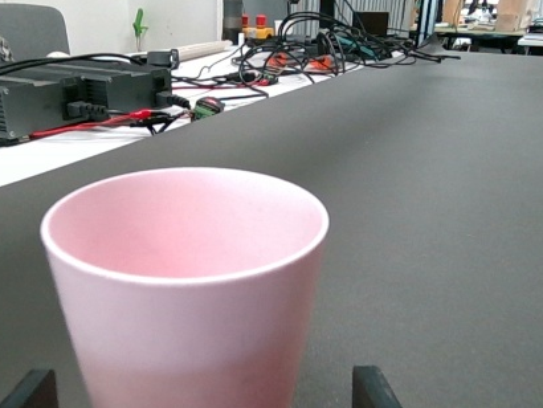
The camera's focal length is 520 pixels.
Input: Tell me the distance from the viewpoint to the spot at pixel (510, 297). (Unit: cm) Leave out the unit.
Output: 26.3
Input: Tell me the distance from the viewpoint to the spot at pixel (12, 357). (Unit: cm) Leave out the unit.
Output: 20.3
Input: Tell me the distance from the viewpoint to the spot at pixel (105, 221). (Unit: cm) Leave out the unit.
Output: 15.5
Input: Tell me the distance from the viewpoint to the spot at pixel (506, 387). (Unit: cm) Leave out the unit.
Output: 20.0
